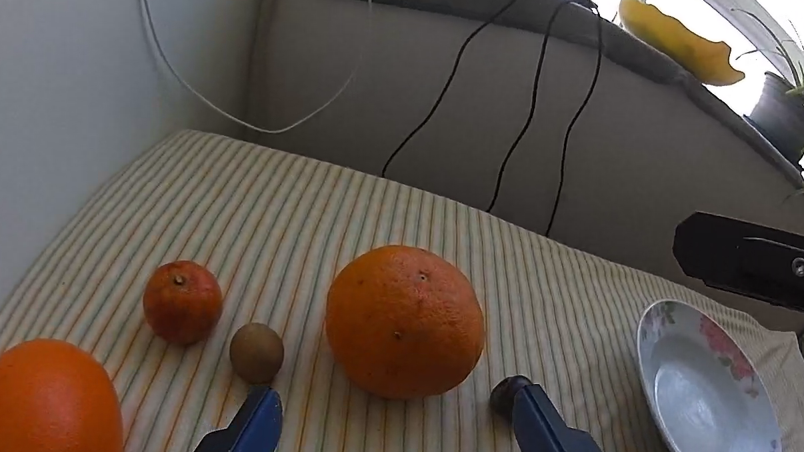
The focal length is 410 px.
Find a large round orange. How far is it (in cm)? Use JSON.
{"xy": [405, 323], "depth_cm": 16.0}
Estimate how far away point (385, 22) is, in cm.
35.3
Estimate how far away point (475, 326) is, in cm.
17.5
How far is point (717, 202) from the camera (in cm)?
44.2
